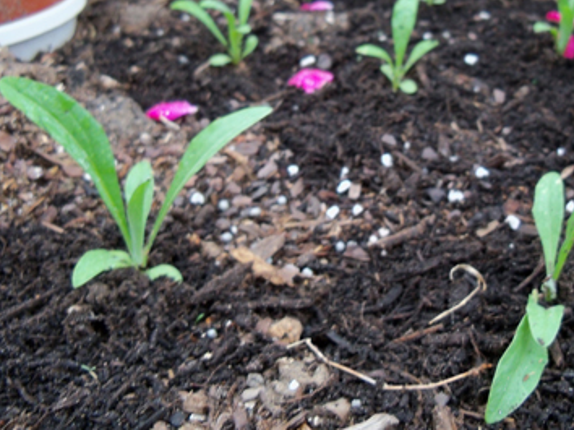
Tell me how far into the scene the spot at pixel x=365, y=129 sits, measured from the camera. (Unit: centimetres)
51.9 centimetres

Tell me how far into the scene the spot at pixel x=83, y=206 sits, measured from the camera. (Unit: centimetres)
46.2 centimetres

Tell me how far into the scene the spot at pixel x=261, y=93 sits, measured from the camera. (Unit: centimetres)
55.4 centimetres

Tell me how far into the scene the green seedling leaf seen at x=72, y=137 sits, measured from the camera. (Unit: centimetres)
40.3 centimetres

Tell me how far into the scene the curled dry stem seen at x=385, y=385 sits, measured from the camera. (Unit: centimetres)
38.7 centimetres

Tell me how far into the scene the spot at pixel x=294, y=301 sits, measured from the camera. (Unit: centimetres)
42.1 centimetres

